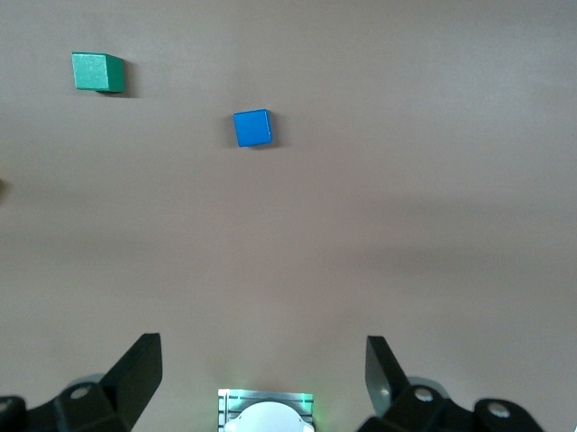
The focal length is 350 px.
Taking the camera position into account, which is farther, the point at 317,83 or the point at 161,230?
the point at 161,230

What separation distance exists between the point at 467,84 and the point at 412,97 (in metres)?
0.088

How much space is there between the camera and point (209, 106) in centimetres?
55.0

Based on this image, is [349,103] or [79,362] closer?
[349,103]

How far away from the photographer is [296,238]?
2.017ft

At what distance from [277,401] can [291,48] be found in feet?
2.185

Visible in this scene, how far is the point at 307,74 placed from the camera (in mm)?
538

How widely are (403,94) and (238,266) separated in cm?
40.1

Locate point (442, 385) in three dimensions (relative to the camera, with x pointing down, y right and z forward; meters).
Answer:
(0.344, 0.309, 0.707)

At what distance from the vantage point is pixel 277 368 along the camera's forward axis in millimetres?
693

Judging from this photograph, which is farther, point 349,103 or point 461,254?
point 461,254

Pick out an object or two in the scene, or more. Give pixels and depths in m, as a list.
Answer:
- blue cube (253, 128): 0.513 m
- green cube (97, 72): 0.490 m

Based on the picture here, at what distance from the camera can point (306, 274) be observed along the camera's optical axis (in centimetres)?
63.4

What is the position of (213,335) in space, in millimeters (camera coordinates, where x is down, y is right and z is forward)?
(227, -149, 671)

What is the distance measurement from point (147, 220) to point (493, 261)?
2.041 ft

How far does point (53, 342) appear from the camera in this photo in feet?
2.211

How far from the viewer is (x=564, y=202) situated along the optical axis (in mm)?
598

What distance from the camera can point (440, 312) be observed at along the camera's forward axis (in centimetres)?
65.8
